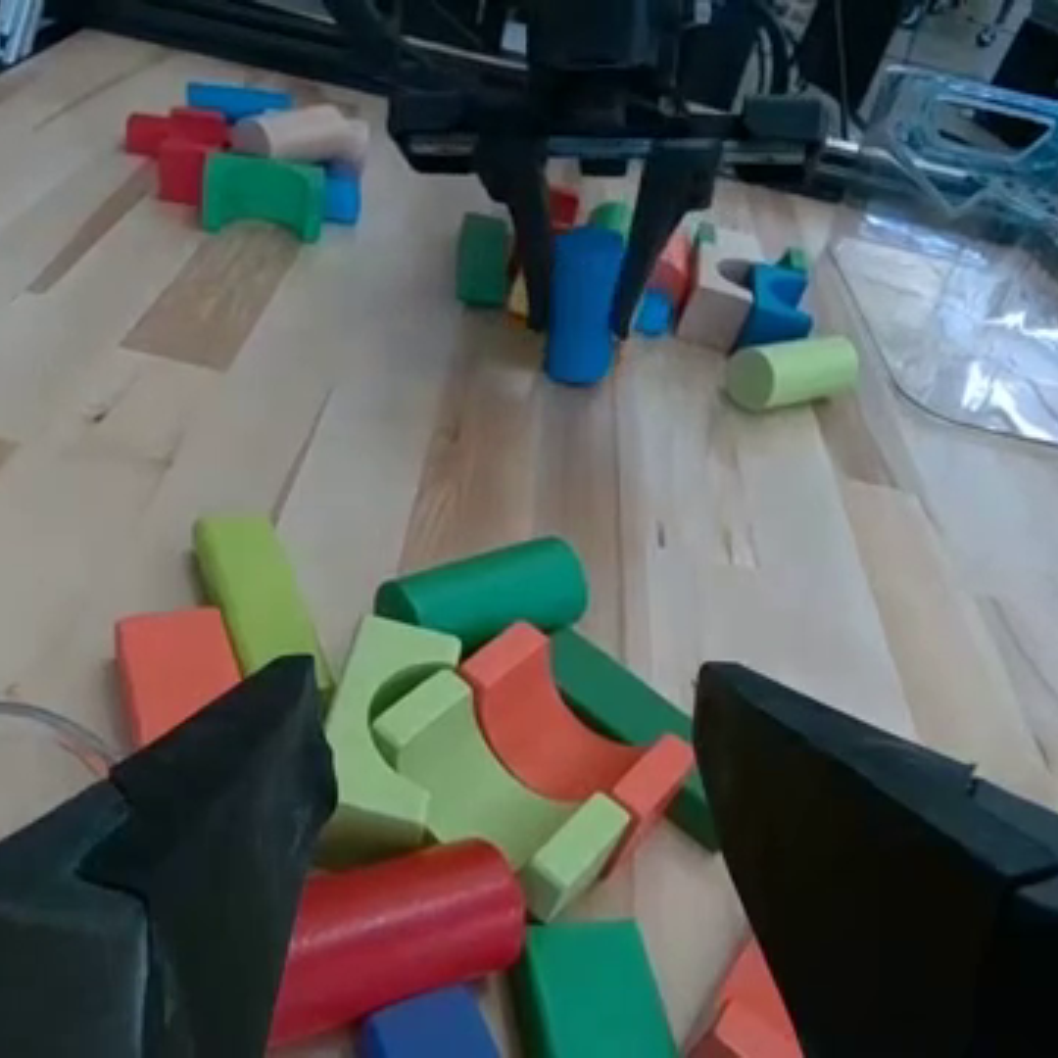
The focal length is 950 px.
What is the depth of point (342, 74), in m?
0.700
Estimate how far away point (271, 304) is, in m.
0.439
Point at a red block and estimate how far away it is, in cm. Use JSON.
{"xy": [183, 157], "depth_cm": 48.7}
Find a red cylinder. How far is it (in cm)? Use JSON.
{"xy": [412, 924], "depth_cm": 20.0}
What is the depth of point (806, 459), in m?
0.423
